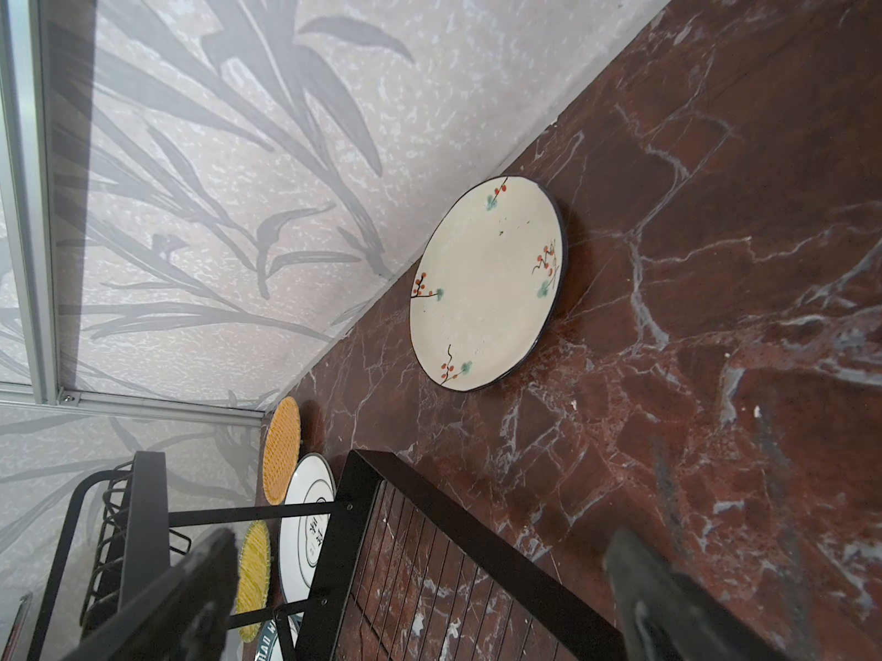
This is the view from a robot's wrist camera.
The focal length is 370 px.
Q: If the robot picked up the cream flowered plate located at <485, 287>, which way would it have to carry it in the image to reach the black dish rack located at <423, 588>, down or up?
A: Down
Q: Looking at the picture, is the cream flowered plate located at <485, 287> to the right or to the left of the fingertips?
A: Right
